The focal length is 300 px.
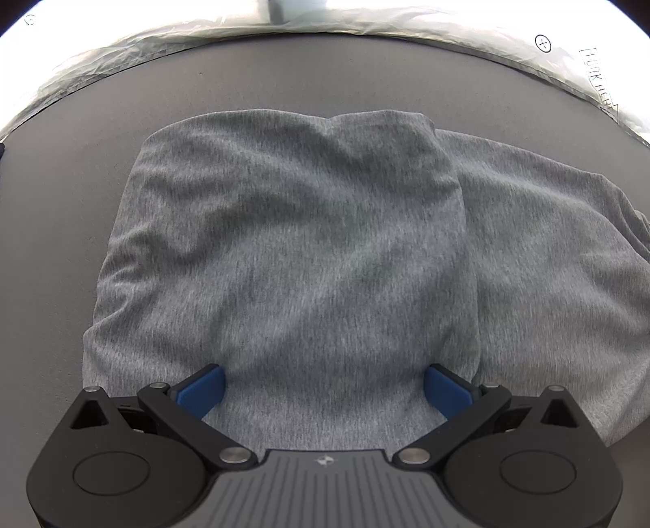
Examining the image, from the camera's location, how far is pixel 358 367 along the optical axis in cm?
14.2

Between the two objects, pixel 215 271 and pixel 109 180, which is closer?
pixel 215 271

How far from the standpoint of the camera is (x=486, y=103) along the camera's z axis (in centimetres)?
22.8

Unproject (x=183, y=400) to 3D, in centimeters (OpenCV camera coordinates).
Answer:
(-5.0, 3.8, 9.7)

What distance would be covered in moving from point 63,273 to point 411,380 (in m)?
0.258

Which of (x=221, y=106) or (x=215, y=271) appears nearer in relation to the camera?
(x=215, y=271)

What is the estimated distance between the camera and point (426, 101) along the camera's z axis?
0.733 ft

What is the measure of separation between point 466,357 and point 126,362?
0.582 ft

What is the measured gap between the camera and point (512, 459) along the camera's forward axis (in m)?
0.051

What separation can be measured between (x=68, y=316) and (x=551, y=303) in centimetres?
33.1

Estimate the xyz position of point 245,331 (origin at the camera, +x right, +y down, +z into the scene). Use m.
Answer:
(-0.039, 0.018, 0.148)

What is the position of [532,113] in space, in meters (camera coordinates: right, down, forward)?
(0.231, -0.200, 0.230)

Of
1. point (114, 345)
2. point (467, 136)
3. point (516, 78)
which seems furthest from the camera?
point (516, 78)

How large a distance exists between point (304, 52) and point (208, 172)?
21.7 centimetres

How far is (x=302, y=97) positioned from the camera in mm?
224

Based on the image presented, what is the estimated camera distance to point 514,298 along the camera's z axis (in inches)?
6.08

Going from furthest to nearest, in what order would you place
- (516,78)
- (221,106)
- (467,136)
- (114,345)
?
(516,78) → (221,106) → (467,136) → (114,345)

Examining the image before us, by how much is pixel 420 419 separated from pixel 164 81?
39.8 cm

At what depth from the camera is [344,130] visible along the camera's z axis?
0.562 ft

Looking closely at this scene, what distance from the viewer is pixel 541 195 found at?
174 mm

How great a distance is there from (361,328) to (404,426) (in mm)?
53

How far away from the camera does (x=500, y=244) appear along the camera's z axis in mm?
166
